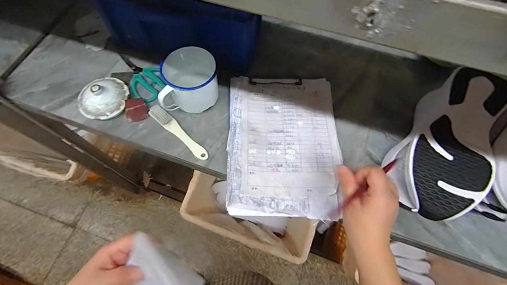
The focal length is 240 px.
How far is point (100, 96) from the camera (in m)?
0.474
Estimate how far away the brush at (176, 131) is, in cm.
48.6
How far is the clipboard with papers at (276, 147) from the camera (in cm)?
47.5
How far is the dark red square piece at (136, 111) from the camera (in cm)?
50.9
